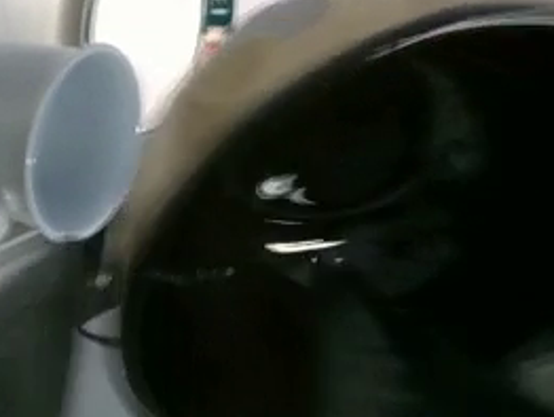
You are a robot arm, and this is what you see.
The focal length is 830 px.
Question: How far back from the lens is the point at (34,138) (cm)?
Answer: 31.4 cm

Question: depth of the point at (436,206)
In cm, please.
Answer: 19.0 cm

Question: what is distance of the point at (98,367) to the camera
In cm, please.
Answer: 60.0 cm

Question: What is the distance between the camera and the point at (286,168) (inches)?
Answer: 7.0 in

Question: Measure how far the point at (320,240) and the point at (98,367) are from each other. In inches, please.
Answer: 17.6 in

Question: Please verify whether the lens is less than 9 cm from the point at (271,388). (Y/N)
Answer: N

